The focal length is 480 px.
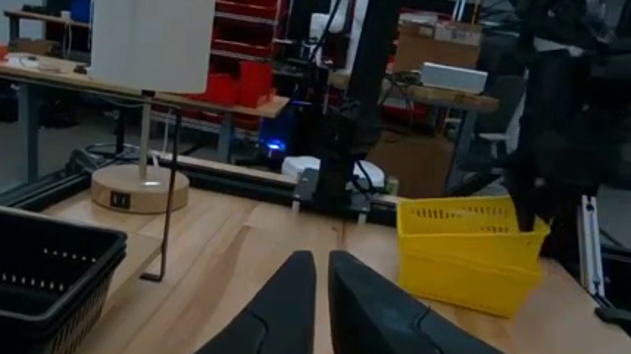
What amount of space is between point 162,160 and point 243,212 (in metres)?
0.23

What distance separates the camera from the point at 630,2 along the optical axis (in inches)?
26.06

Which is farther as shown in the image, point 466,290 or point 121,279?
point 466,290

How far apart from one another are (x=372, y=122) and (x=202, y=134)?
344.6cm

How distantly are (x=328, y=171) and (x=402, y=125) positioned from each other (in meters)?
2.08

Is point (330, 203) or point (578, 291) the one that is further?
point (330, 203)

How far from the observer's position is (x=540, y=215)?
1.787 ft

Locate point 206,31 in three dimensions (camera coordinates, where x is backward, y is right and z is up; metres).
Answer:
(-0.650, -0.150, 0.199)

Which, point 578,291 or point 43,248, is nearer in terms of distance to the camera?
point 43,248

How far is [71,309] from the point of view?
9.57 inches

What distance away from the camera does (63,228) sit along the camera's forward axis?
0.32 metres

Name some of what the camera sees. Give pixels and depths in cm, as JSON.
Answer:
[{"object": "yellow basket", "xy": [472, 244], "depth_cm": 53.3}]

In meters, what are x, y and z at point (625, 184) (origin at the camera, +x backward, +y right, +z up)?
(-0.505, 0.316, -0.008)

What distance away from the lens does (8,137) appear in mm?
3636

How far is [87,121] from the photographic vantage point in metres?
4.20

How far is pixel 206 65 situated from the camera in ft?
2.17

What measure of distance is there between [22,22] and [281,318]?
211.20 inches

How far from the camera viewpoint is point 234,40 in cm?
389.2
